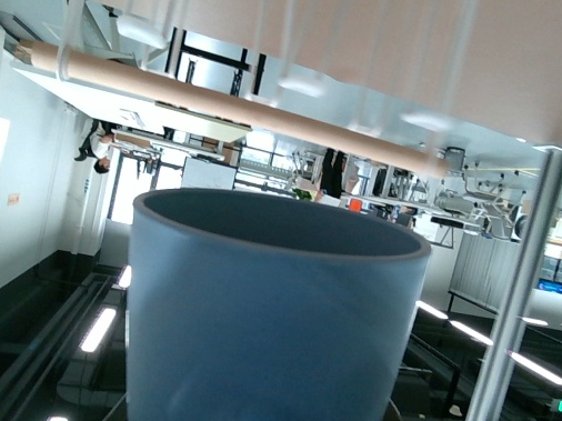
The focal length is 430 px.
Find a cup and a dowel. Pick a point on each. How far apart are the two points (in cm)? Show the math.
Cup: at (271, 336), depth: about 8.4 cm
Dowel: at (227, 108), depth: about 24.8 cm
Difference in the image plane: about 9.6 cm
Depth difference = 24.8 - 8.4 = 16.4 cm
Straight-line distance = sqrt(difference in the image plane^2 + depth difference^2) = sqrt(9.6^2 + 16.4^2) = 19.0 cm
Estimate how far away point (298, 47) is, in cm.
59.6
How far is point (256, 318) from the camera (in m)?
0.08
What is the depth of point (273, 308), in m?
0.08
